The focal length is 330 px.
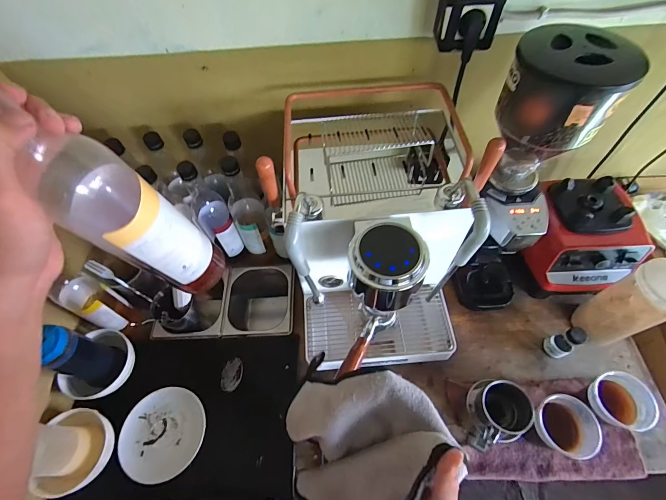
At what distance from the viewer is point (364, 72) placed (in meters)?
0.589

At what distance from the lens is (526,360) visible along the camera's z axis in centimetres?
67.1

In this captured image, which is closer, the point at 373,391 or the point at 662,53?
the point at 373,391

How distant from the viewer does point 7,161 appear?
179 mm

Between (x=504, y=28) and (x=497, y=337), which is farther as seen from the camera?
(x=497, y=337)

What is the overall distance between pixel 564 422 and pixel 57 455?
0.815 meters

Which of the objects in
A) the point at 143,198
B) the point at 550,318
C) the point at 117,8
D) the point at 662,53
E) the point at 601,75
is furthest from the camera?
the point at 550,318

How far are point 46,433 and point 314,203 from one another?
513mm

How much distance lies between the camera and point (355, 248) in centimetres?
44.4

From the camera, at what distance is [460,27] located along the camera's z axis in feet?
1.532

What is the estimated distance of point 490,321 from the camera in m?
0.710

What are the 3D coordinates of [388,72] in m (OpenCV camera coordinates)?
(0.099, -0.317, 0.587)

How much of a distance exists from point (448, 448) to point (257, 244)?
0.585 m

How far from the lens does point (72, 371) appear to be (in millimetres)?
626

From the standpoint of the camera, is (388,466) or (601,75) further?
(601,75)

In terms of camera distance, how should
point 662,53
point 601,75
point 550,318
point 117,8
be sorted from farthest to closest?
point 550,318 → point 662,53 → point 117,8 → point 601,75

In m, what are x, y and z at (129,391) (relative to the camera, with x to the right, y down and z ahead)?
(-0.391, 0.271, 0.634)

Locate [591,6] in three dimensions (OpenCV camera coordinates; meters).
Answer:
(0.397, -0.374, 0.505)

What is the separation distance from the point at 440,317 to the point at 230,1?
641mm

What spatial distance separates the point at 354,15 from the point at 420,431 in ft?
1.854

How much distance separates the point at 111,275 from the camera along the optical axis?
627 millimetres

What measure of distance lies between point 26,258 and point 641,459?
878 mm

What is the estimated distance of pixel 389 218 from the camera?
0.477 meters
